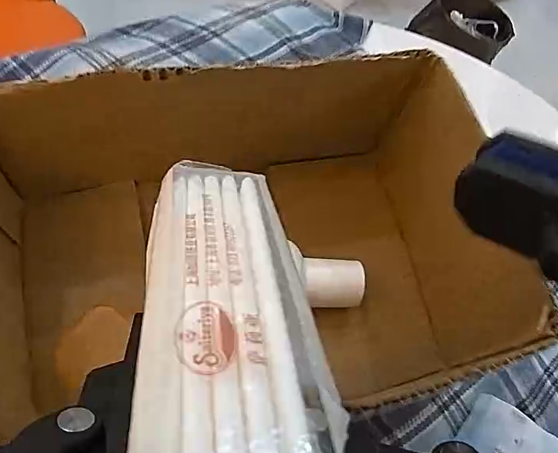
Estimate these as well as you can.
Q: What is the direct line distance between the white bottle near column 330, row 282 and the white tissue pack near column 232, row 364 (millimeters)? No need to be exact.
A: Around 157 mm.
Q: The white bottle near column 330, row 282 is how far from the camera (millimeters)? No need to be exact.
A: Around 213 mm.
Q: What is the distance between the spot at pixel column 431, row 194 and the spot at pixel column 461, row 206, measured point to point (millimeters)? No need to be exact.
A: Around 126 mm.
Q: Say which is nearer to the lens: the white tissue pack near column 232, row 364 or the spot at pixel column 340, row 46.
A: The white tissue pack near column 232, row 364.
